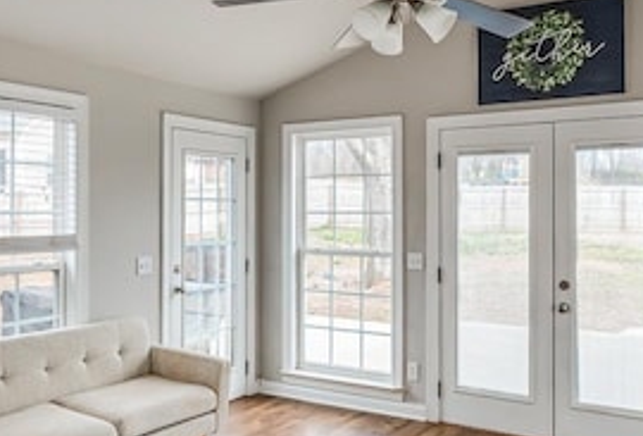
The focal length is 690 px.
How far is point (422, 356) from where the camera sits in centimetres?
475

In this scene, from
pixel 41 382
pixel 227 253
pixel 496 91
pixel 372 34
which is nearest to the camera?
pixel 372 34

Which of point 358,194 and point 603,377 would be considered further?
point 358,194

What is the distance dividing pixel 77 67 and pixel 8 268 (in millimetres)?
1217

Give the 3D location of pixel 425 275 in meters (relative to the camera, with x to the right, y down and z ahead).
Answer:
(0.73, 0.39, 4.71)

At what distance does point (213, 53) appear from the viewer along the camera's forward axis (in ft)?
14.7

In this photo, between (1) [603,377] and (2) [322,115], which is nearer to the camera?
(1) [603,377]

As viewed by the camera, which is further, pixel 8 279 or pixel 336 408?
pixel 336 408

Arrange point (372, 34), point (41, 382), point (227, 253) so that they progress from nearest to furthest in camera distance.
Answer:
point (372, 34)
point (41, 382)
point (227, 253)

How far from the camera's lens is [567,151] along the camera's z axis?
13.6ft

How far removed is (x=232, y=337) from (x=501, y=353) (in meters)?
2.05

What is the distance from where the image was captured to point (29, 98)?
3.88 metres

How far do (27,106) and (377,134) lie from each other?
7.46 feet

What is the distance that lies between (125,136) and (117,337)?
1.25 metres

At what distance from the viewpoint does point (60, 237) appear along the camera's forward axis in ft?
13.4

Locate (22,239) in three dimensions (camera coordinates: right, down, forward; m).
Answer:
(-1.61, 0.12, 3.88)

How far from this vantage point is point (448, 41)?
4.60 m

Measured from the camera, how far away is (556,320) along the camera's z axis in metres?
4.20

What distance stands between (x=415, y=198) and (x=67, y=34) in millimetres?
2395

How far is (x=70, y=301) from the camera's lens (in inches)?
163

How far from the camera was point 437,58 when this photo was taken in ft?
15.3

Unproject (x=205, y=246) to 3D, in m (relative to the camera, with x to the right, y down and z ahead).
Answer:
(-0.82, 0.21, 5.08)

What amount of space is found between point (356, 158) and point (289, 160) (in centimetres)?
58
